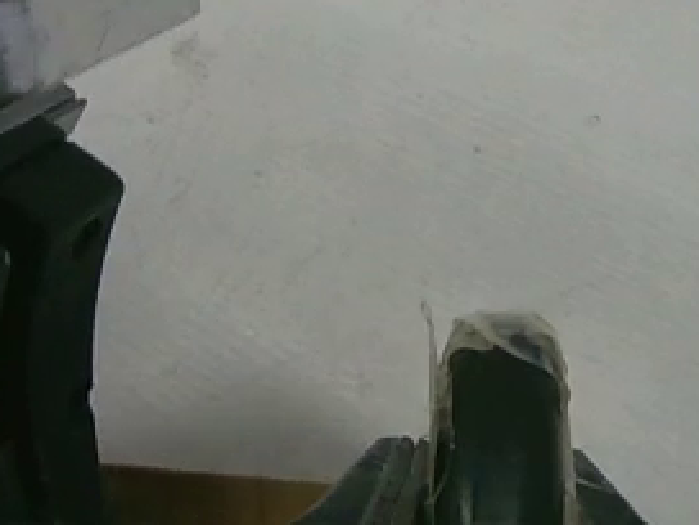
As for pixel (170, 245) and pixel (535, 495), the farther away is pixel (170, 245).
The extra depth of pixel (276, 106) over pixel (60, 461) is 18 cm.
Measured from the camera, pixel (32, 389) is 15 cm away.
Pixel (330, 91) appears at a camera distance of 34 cm.
